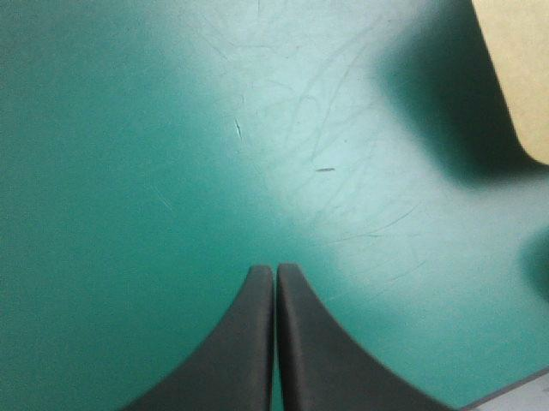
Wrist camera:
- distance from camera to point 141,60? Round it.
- 24 cm
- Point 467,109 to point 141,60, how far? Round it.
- 17 cm
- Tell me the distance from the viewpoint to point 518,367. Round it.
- 20 cm
